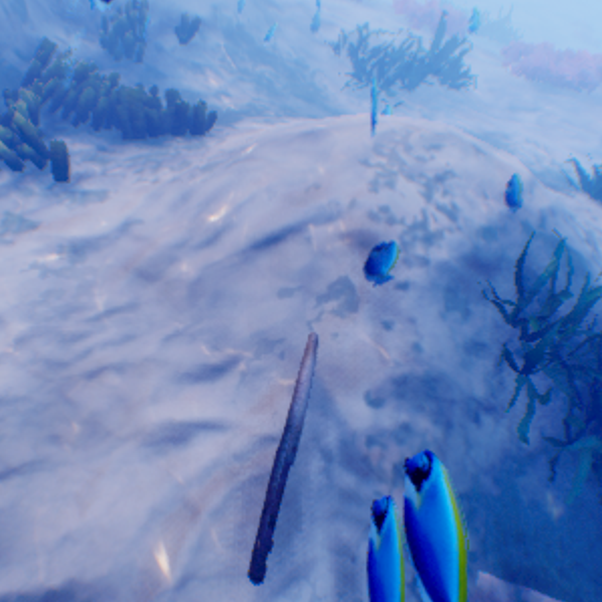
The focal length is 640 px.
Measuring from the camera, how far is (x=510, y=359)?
6.10 m

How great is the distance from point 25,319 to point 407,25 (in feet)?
59.6

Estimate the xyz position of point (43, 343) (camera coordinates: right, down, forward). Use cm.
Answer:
(-229, 39, 558)

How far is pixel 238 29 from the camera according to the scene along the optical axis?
13.4 m

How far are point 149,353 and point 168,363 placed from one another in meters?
0.21

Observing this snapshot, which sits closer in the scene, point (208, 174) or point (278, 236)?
point (278, 236)

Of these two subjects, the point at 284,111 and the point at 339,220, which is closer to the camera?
the point at 339,220

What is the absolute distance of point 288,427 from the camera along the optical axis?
13.9 ft

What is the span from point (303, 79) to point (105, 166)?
6.80m

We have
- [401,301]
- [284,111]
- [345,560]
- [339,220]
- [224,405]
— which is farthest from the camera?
[284,111]

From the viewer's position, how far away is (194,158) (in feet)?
26.4

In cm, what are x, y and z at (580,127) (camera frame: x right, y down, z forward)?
(738, -452, 1799)

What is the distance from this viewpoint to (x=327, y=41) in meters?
15.9

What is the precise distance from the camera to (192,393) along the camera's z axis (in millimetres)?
5245

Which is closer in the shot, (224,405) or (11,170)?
(224,405)

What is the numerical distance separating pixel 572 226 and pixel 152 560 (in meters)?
6.19

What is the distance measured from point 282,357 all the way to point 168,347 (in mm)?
1015

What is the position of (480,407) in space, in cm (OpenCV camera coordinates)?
(162, 99, 591)

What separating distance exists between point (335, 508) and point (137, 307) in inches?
104

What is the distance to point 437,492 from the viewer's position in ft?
7.16

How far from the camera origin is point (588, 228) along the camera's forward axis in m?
9.12

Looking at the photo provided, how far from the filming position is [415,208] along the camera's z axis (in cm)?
681

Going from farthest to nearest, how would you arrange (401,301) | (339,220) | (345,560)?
1. (339,220)
2. (401,301)
3. (345,560)
